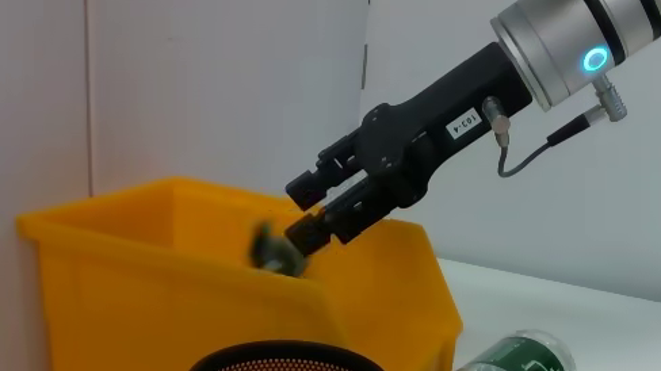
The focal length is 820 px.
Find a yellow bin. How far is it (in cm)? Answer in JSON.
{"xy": [152, 287], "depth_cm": 43.5}
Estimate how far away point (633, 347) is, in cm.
68.4
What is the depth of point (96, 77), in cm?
47.8
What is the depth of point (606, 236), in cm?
82.5
